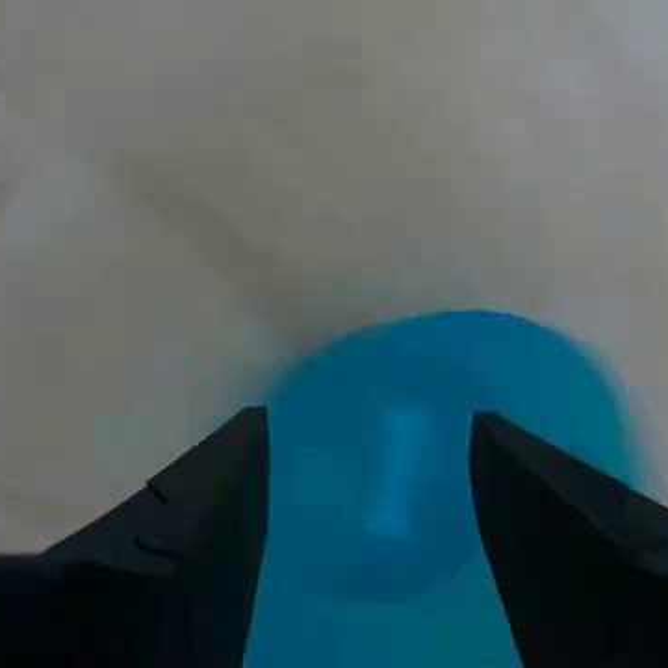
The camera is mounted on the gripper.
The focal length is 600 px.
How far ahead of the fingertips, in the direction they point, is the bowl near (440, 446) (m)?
0.078 m
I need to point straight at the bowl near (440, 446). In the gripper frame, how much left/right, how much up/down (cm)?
right: 3.3 cm; down: 4.8 cm
